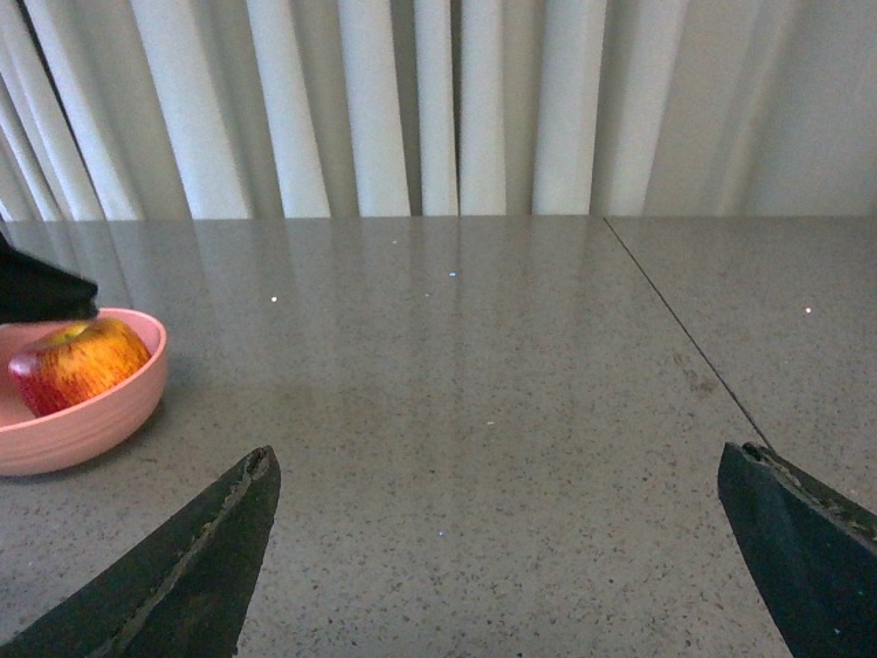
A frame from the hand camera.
Q1. Please estimate the fingertips' distance from the bowl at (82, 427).
A1. 275 millimeters

Q2. For alignment with the apple, would you move the gripper left or right?
A2. Left

Q3. Teleop check — nudging the hand 80 millimeters forward, would it still be short of the apple? Return a boolean.
A3. True

